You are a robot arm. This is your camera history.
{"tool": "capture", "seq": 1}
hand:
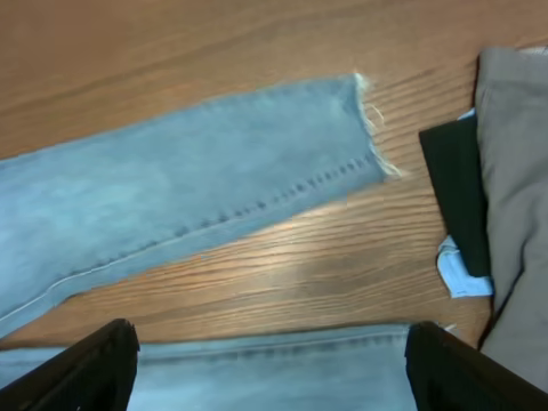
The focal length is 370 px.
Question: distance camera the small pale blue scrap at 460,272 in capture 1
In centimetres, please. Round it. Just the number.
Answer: 37

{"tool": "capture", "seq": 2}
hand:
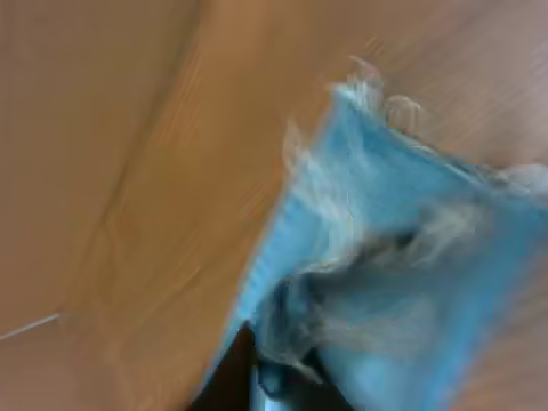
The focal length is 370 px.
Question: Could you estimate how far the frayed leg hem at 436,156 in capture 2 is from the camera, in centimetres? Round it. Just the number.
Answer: 18

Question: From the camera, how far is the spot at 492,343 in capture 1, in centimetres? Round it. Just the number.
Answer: 36

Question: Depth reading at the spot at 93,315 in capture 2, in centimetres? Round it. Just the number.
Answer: 63

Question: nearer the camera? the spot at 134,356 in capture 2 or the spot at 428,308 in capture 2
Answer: spot at 428,308 in capture 2

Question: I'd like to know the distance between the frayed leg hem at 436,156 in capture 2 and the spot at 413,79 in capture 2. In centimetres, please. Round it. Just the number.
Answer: 4

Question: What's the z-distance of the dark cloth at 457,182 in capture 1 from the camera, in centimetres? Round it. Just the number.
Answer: 37

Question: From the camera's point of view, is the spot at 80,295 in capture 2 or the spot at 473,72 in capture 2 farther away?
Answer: spot at 80,295 in capture 2

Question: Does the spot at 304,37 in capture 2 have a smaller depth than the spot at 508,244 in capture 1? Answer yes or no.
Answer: Yes.

